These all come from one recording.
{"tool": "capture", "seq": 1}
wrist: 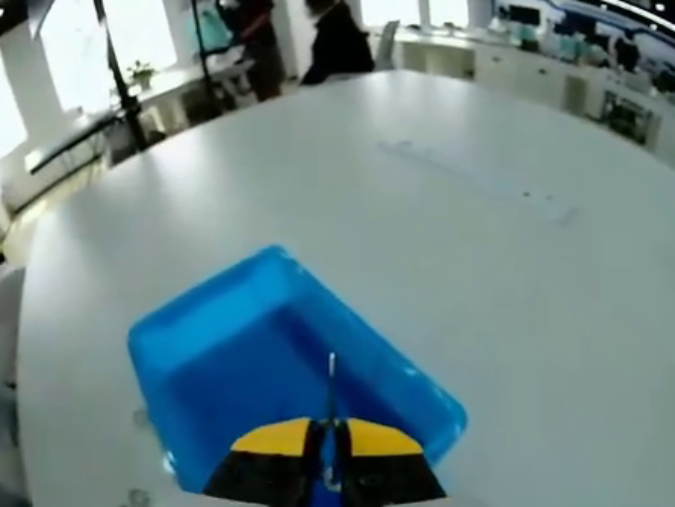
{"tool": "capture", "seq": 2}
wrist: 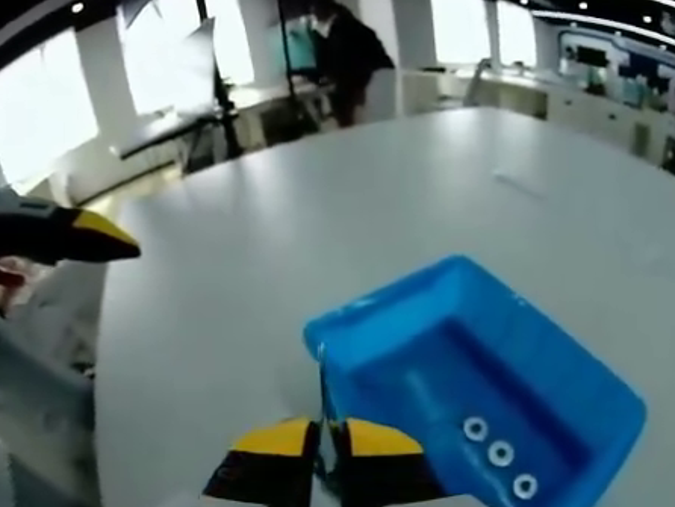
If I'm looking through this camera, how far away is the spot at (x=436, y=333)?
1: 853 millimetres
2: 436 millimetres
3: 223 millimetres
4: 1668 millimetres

3

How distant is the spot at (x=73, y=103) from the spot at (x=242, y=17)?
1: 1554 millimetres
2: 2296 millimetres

2

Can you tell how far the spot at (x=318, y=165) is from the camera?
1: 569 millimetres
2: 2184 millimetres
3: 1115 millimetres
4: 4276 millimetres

1

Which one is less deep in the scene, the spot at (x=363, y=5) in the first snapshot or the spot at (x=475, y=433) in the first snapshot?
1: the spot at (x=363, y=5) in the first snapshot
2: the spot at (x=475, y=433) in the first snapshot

2

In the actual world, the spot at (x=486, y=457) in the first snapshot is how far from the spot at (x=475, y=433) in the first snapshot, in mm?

18 millimetres

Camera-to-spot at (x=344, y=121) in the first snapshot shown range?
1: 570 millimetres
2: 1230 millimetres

1

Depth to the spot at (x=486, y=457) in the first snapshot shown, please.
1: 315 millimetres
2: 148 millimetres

2

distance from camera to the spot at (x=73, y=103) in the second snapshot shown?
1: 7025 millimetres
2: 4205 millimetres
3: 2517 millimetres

3

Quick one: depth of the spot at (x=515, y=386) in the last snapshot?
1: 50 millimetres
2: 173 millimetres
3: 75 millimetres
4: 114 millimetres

2

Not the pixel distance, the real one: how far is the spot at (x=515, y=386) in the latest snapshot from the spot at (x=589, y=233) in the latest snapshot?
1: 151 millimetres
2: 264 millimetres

2

